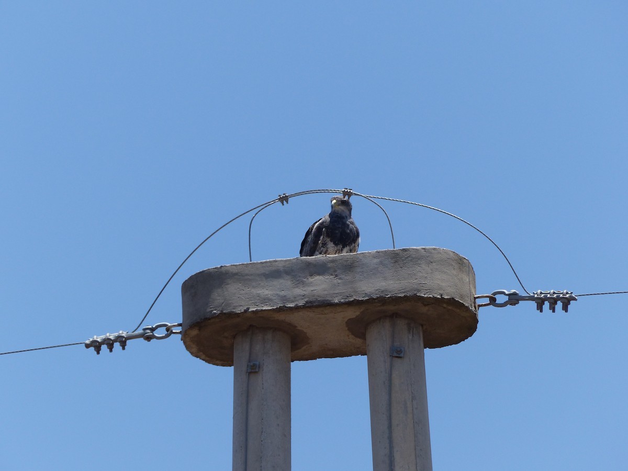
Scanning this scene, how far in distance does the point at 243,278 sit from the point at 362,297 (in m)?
1.04

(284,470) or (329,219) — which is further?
(329,219)

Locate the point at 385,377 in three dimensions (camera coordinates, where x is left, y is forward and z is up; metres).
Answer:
(-0.52, 15.63, -1.03)

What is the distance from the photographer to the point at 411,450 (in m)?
15.0

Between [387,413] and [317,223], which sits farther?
[317,223]

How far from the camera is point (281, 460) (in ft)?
50.8

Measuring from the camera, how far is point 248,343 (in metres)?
16.5

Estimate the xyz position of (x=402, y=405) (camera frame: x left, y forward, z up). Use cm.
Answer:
(-63, 1535, -121)

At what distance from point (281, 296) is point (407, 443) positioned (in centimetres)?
168

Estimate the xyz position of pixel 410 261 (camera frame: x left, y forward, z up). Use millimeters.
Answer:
(-710, 15953, -192)

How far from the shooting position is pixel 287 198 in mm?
18187

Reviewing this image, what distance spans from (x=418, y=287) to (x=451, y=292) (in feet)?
1.09

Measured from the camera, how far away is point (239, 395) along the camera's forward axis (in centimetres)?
1603

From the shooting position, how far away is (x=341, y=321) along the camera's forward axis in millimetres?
16422

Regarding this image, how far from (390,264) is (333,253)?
222 cm

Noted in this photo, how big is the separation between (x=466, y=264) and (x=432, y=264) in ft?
1.90

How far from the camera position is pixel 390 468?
14922 millimetres

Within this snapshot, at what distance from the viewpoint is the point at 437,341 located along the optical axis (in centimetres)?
1703

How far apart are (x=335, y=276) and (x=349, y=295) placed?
24cm

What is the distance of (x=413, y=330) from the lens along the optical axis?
53.3 feet

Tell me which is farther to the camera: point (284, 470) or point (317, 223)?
point (317, 223)
